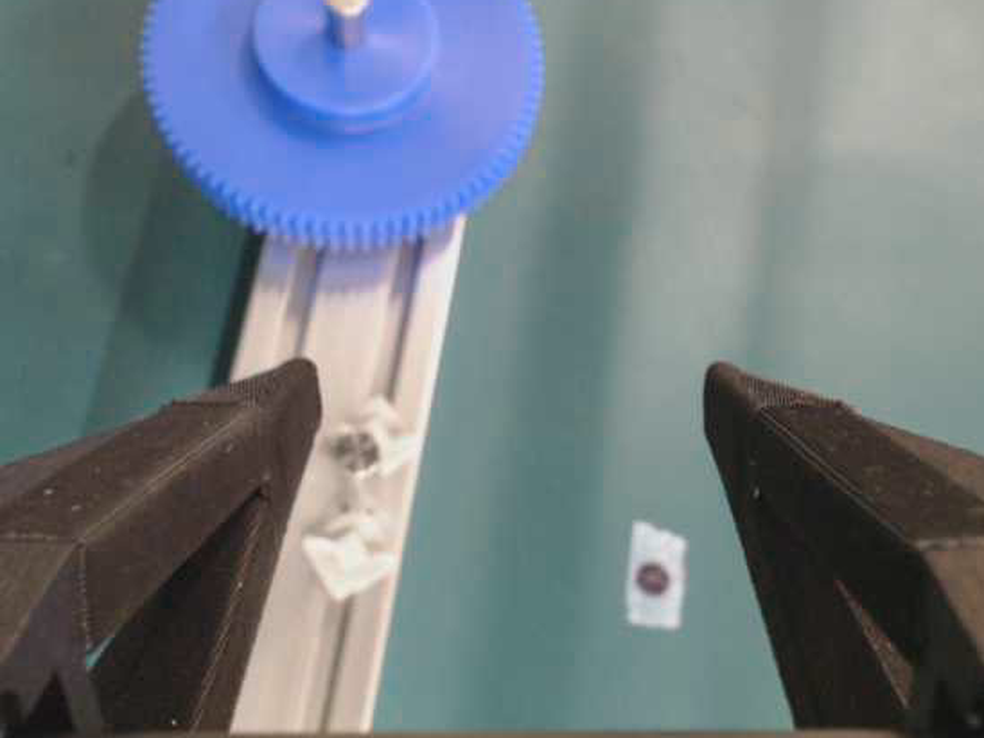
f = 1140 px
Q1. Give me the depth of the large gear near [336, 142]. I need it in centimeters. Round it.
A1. ~33 centimeters

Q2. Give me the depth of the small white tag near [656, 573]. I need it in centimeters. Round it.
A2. ~35 centimeters

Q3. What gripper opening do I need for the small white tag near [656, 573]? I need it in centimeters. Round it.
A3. ~2 centimeters

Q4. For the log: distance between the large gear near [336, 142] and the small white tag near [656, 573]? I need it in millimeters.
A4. ~162 millimeters

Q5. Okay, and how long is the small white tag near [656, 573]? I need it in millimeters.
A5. ~30 millimeters

